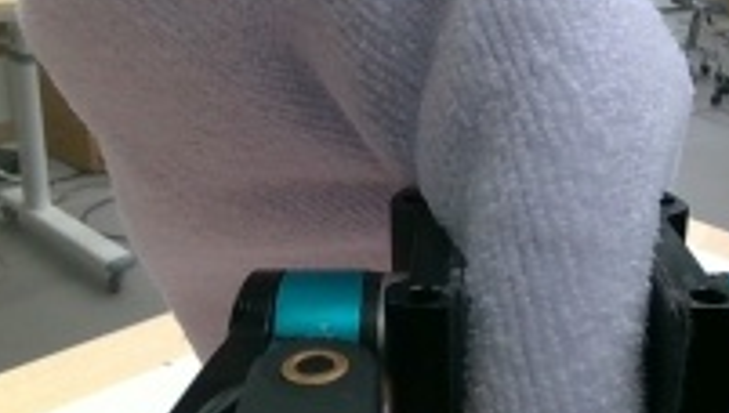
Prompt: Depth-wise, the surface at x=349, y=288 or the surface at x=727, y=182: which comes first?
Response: surface at x=349, y=288

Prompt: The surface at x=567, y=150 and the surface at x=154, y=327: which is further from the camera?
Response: surface at x=154, y=327

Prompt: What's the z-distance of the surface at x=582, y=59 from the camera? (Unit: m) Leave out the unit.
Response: 0.081

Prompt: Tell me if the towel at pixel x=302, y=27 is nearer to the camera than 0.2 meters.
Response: Yes.

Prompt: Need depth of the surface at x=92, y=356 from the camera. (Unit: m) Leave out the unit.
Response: 0.463

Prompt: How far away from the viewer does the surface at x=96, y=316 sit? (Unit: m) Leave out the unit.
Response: 1.649

